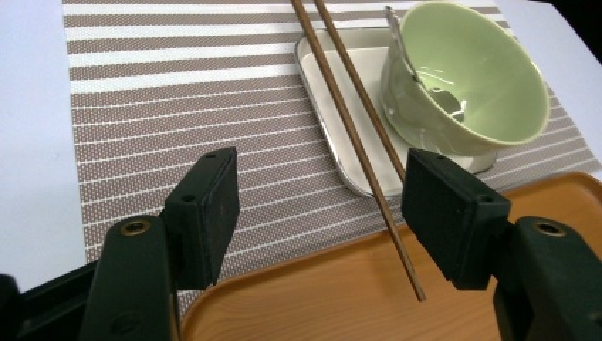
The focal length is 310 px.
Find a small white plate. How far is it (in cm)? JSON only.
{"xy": [364, 40], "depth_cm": 27.8}
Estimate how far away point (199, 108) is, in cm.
21.4
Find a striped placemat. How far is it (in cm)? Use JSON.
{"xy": [186, 85], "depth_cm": 21.7}
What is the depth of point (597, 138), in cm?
33.0
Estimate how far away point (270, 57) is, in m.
0.253
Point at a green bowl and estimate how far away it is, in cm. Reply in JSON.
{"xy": [470, 60], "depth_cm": 25.7}
